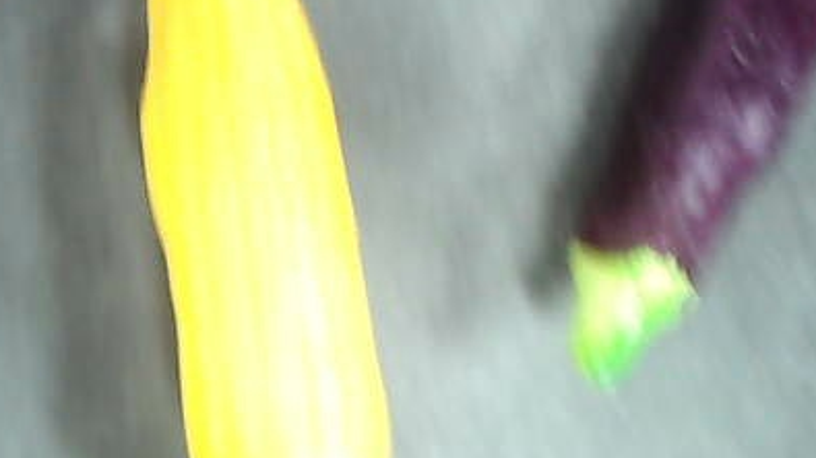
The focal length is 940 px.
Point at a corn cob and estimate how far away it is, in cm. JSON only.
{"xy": [263, 378], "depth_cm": 18.5}
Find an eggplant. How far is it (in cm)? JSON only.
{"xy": [746, 69], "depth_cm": 21.1}
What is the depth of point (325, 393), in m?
0.19
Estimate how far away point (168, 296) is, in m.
0.24
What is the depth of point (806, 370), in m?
0.26
